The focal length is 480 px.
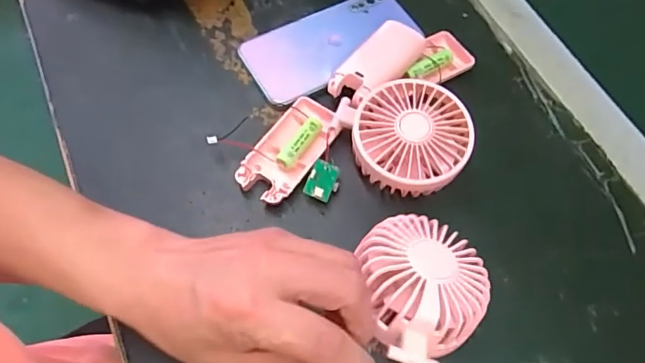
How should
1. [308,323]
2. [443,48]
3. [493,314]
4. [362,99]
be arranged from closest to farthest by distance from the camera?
[308,323], [493,314], [362,99], [443,48]

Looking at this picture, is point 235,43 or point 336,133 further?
point 235,43

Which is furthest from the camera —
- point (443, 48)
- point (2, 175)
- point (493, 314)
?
point (443, 48)

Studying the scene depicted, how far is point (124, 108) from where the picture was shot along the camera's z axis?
0.41 meters

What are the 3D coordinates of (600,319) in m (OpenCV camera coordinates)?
(0.201, 0.100, 0.350)

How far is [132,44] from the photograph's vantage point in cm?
43.2

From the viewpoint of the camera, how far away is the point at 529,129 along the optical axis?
0.41 metres

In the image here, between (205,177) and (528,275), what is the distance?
255 millimetres

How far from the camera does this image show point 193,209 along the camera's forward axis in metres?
0.37

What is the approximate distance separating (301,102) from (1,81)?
1247 millimetres

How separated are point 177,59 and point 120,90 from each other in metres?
0.06

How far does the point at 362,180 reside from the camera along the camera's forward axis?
1.259ft

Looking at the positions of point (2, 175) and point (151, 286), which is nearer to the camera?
point (151, 286)

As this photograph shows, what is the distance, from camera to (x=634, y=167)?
0.40 meters

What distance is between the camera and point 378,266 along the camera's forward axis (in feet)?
0.97

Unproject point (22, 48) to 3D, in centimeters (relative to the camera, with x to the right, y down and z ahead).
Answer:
(-79.5, -35.1, 128.2)

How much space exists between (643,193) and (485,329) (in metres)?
0.18

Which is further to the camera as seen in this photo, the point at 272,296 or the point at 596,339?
the point at 596,339

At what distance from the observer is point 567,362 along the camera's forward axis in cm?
33.4

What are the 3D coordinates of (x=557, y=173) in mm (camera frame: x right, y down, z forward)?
(189, -7, 391)

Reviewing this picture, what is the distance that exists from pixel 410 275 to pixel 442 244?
3.7 cm

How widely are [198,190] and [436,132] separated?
0.19 m

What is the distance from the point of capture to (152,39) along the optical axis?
437mm
